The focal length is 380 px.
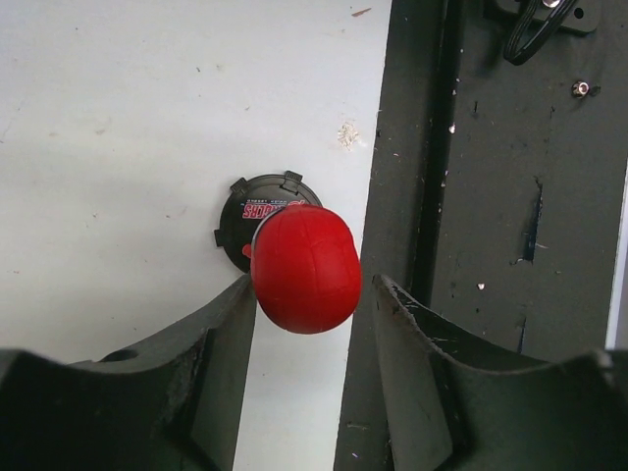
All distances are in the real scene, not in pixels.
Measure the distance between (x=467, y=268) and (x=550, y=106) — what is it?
0.350ft

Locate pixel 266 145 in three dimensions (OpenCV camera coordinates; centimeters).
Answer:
(-2.6, -4.8, 19.6)

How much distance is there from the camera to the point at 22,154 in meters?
0.17

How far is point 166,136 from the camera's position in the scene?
7.36 inches

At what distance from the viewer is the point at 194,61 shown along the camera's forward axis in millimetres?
189

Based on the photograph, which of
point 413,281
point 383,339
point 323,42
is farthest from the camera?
point 413,281

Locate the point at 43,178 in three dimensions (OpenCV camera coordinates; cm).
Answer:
(-12.8, -2.8, 17.7)

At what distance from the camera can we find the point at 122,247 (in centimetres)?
18.5

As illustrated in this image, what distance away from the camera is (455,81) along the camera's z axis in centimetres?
21.4

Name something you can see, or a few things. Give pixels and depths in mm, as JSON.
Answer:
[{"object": "black rail", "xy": [491, 196], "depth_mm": 218}, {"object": "red-headed figurine", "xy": [306, 267], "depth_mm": 108}]

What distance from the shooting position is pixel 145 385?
54 mm

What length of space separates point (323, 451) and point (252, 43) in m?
0.22

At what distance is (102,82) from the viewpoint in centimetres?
18.1

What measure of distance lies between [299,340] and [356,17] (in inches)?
6.89

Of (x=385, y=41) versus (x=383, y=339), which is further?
(x=385, y=41)

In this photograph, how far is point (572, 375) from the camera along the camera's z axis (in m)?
0.04

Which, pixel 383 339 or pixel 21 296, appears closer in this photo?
pixel 383 339

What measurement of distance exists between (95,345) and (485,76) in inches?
9.85
